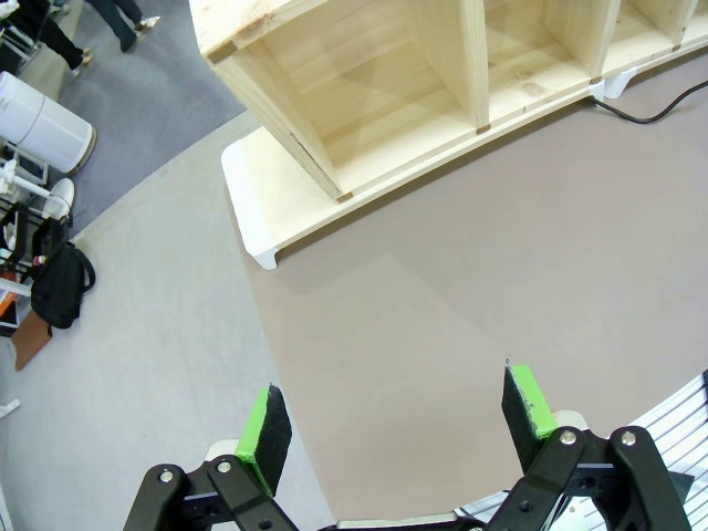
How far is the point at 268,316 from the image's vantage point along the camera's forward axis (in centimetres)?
55.0

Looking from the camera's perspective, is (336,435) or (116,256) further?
(116,256)

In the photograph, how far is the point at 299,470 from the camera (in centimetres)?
120.4

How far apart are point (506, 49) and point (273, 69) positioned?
311mm

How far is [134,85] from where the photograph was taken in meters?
2.082

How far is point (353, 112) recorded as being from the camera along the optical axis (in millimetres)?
500

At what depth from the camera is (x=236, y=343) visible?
56.19 inches

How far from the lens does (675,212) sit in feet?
1.356

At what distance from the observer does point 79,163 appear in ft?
6.776

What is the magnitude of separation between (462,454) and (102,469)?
6.113 ft

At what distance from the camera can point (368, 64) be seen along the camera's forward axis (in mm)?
510

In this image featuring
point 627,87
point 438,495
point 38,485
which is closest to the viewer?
point 438,495

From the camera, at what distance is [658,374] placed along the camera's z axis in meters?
0.382

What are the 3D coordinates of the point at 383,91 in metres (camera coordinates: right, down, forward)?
(0.039, -0.239, 0.496)

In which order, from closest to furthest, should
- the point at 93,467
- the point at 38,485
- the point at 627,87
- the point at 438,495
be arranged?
1. the point at 438,495
2. the point at 627,87
3. the point at 93,467
4. the point at 38,485

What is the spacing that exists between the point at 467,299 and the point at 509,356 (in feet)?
0.287

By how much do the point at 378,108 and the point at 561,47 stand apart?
0.276m

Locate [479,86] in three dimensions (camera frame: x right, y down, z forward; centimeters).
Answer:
(13.1, -19.2, 37.3)

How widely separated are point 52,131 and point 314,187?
2.298 m

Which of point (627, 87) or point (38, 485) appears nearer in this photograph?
point (627, 87)

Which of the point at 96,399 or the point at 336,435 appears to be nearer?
the point at 336,435

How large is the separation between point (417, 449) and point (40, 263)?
2.299 metres

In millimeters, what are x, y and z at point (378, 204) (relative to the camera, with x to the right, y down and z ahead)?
(34, -91, 539)
